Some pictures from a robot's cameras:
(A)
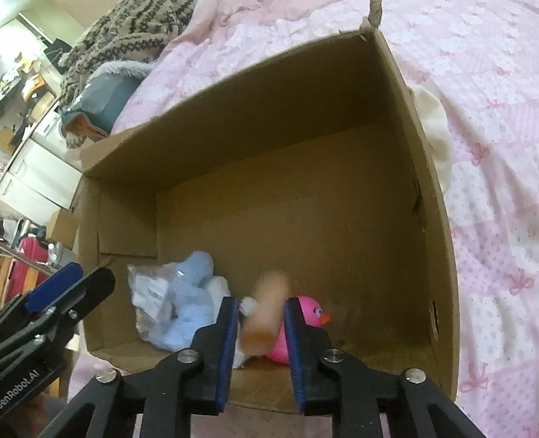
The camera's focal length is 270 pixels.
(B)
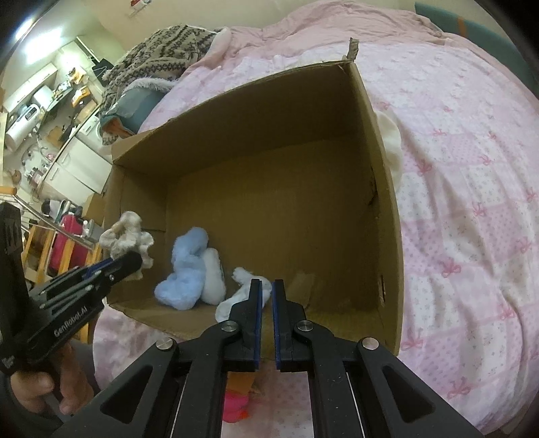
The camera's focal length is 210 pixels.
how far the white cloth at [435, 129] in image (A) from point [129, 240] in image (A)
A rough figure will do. About 335 millimeters, straight-line.
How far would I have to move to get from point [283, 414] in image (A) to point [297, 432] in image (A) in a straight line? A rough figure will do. Just about 20 millimeters.
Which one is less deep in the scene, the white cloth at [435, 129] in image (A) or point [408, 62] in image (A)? Should be the white cloth at [435, 129] in image (A).
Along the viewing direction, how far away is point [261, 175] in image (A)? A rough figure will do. It's about 246 millimeters away.
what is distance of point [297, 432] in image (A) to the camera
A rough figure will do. 158 millimeters from the camera.
